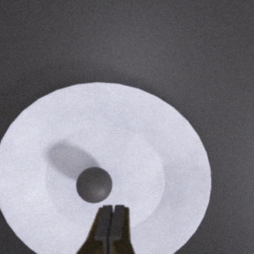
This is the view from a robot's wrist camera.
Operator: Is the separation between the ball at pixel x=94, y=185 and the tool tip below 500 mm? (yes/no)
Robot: Yes.
